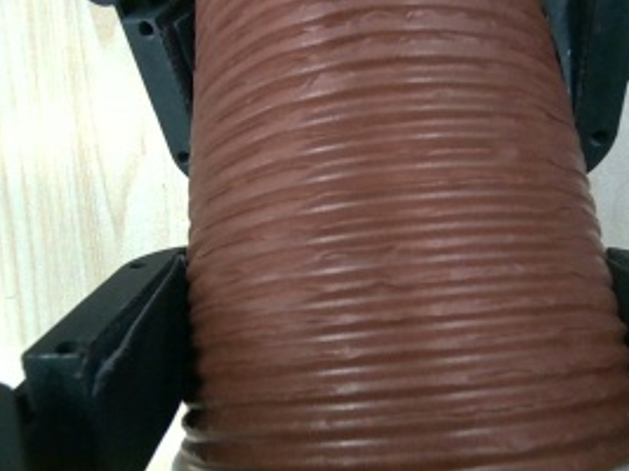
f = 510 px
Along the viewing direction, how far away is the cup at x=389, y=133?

66 millimeters

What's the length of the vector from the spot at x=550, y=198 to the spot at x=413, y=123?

22 millimeters

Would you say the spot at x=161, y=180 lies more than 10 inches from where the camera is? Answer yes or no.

no

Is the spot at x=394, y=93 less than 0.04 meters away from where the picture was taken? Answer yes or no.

no

